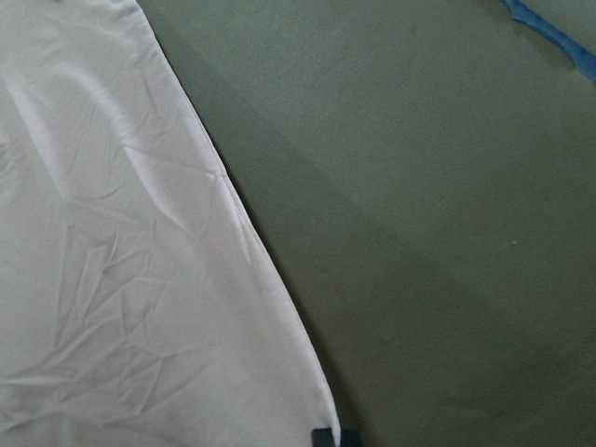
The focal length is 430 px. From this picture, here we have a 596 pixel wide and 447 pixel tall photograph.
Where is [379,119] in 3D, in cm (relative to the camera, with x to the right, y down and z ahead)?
(4.4, -5.6, 23.5)

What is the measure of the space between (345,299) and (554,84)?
15.0 cm

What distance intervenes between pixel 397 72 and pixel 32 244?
251 millimetres

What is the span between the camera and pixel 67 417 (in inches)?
9.65

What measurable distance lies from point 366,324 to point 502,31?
0.170 meters

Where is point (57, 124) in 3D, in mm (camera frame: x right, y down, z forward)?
(-167, -67, 296)

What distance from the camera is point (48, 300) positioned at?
0.874 feet

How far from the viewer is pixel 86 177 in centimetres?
28.0

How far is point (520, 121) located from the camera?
0.215 metres

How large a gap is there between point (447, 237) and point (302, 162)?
8.8 cm

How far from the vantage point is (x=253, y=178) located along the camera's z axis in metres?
0.248

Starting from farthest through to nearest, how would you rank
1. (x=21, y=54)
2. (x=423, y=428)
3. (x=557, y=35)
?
(x=21, y=54) → (x=557, y=35) → (x=423, y=428)

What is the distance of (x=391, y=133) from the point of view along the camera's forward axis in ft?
0.761

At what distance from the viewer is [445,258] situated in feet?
0.690

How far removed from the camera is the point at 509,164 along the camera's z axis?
0.696 feet

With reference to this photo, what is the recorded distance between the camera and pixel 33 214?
284 mm

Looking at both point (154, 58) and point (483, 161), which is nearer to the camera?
point (483, 161)

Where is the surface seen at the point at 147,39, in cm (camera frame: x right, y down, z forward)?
(-10.3, -12.4, 29.1)

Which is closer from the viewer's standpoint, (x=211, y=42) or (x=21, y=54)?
(x=211, y=42)

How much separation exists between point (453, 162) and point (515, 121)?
0.118ft

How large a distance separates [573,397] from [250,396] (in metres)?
0.147

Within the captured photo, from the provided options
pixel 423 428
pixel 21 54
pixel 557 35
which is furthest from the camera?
pixel 21 54

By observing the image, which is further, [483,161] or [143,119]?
[143,119]
